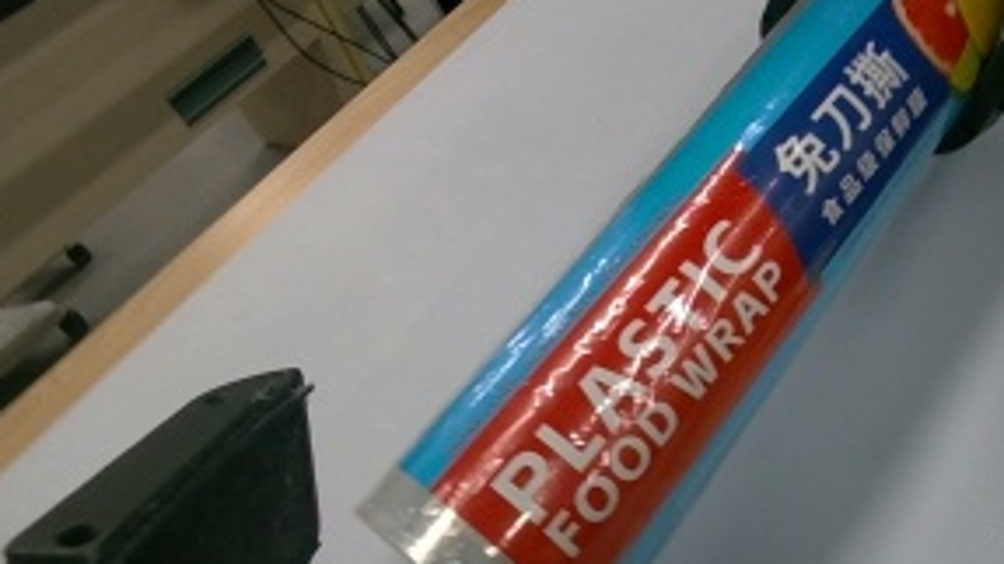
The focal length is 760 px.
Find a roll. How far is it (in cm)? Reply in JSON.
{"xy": [659, 338], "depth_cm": 16.5}
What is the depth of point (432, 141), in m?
0.459
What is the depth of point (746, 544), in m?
0.228
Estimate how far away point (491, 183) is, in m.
0.406
